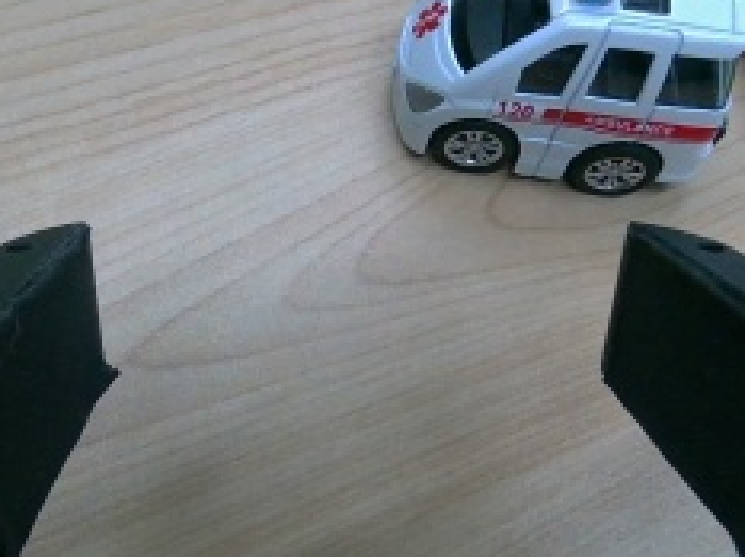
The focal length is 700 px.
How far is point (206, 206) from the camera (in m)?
0.14
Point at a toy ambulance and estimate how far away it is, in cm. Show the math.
Pixel: (573, 43)
Edges: (411, 16), (732, 75)
Apparent span = √((732 − 411)² + (75 − 16)²) = 326 px
Physical span ≈ 6.0 cm
Distance from the camera = focal length × physical span / apparent span = 700 × 6.0 / 326 = 12.9 cm
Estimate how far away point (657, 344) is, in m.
0.09
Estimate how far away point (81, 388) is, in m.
0.09
